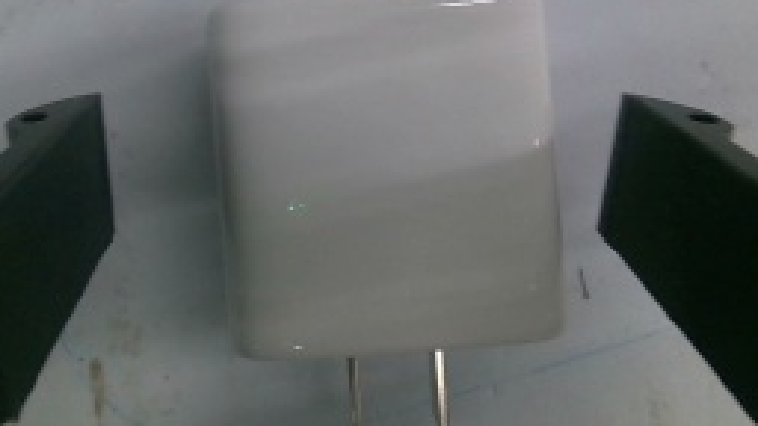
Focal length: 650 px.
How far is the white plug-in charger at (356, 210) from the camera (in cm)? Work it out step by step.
Physical size ≈ 4.5 cm
Endpoints: (225, 219), (555, 197)
Apparent size = sqrt((555 - 225)^2 + (219 - 197)^2) = 331 px
Depth = focal length * physical size / apparent size = 650 * 4.5 / 331 = 8.8 cm
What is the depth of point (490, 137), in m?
0.086
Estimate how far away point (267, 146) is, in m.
0.087
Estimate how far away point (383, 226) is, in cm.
8.6
